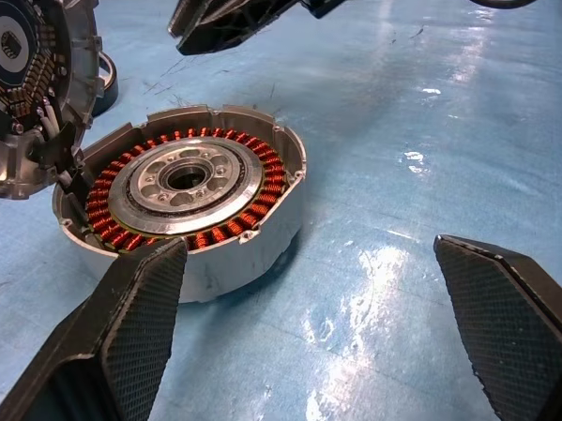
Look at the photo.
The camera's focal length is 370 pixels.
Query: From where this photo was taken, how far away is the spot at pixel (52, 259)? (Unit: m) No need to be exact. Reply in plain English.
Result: The range from the camera to the spot at pixel (52, 259) is 0.15 meters.
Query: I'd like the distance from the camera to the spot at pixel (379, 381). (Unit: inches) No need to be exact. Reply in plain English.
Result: The estimated depth of the spot at pixel (379, 381) from the camera is 4 inches.
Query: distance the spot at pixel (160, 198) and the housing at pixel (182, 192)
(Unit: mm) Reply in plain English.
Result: The 3D distance between the spot at pixel (160, 198) and the housing at pixel (182, 192) comes to 8 millimeters.
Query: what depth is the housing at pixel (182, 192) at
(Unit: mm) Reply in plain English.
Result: The camera sees the housing at pixel (182, 192) at a depth of 138 millimeters.
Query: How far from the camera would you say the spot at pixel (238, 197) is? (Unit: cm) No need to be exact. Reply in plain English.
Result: The spot at pixel (238, 197) is at a depth of 13 centimeters.
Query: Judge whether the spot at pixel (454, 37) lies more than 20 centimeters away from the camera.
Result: yes
